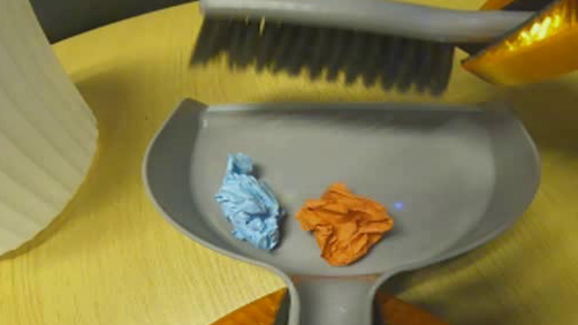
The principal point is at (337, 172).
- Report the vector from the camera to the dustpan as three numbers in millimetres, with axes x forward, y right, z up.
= (220, 43, 10)
